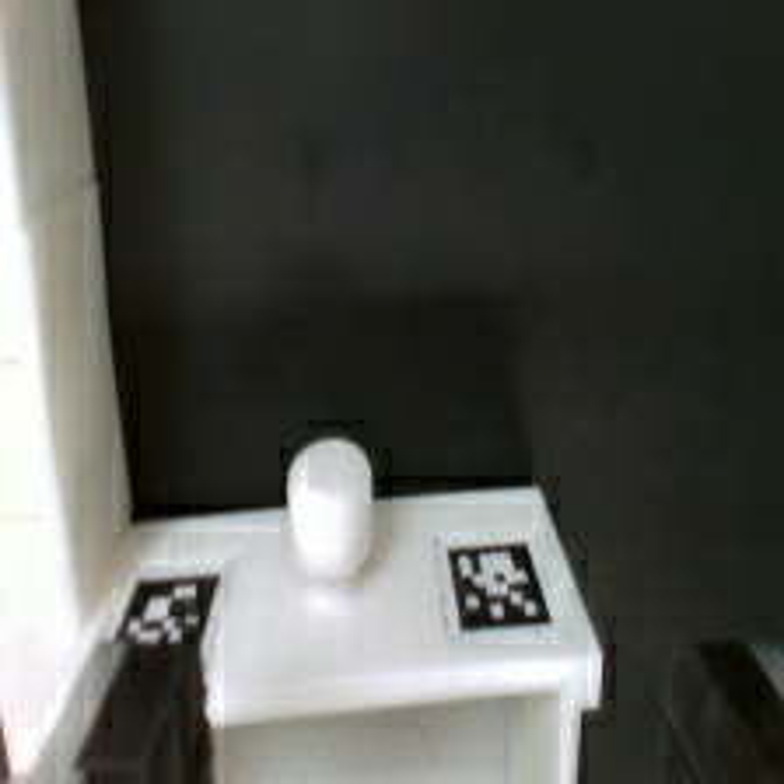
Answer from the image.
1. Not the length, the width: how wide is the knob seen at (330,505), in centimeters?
1.8 cm
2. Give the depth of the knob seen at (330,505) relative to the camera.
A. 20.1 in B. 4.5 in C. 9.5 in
B
